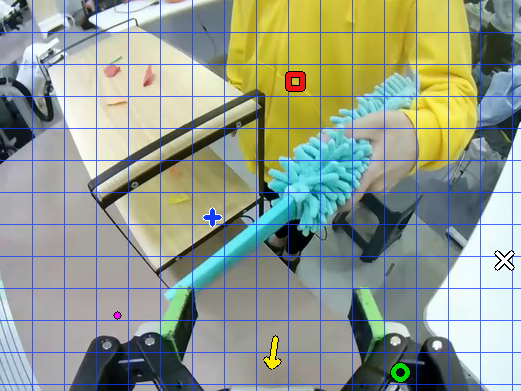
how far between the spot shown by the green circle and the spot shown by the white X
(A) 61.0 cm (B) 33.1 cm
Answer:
A
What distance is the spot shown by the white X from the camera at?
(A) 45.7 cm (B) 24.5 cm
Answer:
A
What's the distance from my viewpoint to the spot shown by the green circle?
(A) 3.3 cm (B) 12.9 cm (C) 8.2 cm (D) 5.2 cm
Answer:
C
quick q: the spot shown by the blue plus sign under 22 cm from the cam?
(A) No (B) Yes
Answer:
A
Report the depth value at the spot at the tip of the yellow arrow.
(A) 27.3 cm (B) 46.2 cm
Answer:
B
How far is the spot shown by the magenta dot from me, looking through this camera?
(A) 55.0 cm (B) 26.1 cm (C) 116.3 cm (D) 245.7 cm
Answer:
A
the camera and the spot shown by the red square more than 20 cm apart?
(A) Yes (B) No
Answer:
A
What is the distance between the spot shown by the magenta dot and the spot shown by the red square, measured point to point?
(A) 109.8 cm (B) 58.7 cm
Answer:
B
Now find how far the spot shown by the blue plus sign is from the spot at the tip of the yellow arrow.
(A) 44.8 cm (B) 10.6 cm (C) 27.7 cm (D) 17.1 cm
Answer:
C
